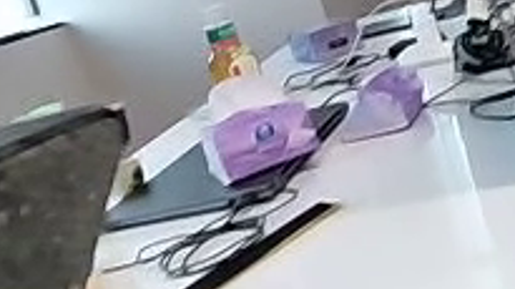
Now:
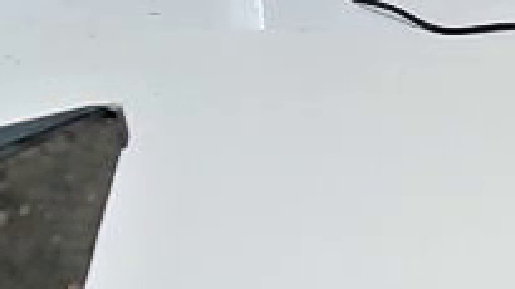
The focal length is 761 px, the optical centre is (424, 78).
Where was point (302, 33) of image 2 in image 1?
out of view
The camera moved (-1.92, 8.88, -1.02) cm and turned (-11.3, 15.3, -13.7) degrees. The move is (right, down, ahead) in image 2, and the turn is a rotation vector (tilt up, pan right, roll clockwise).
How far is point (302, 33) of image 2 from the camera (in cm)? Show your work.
In image 1: out of view, so can't triangulate
Depth by eye ≈ 48.9 cm
